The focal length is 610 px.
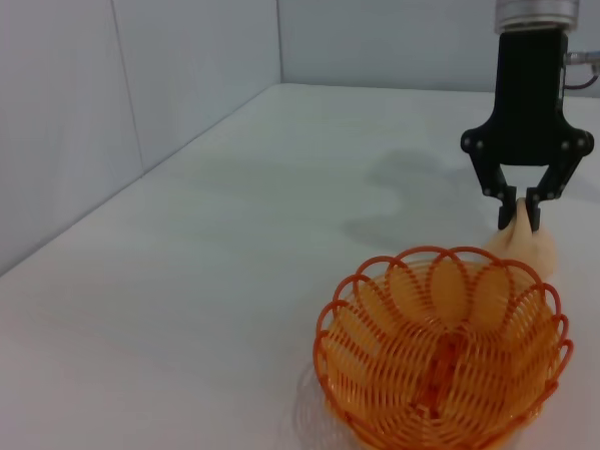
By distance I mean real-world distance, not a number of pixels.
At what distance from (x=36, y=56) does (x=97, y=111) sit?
0.090 m

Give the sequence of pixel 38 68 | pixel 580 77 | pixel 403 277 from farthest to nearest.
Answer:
pixel 580 77, pixel 38 68, pixel 403 277

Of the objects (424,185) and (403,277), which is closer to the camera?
(403,277)

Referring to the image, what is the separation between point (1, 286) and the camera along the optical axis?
49.2 centimetres

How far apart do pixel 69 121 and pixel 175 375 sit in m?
0.290

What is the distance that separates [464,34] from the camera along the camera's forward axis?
2.859 feet

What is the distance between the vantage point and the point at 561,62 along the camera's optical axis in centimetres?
41.9

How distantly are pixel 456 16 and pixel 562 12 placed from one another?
0.482 meters

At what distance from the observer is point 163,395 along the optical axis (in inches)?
14.86

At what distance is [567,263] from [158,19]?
479 millimetres

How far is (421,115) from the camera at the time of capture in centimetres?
82.0

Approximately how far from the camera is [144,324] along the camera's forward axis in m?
0.441

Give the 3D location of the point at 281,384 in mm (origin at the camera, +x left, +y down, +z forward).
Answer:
(11, 100, 382)

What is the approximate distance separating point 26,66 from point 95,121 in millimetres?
96

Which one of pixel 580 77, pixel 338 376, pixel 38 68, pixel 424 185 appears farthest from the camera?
pixel 580 77

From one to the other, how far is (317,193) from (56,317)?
27.8 centimetres

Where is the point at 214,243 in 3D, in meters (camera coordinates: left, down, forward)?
(0.076, 0.016, 0.539)

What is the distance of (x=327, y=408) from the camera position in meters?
0.365

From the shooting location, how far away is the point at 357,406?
345 mm

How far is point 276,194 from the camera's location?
0.621 meters

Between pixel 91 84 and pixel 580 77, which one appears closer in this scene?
pixel 91 84

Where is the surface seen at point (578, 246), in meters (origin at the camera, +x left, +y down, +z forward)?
(-0.231, 0.018, 0.514)
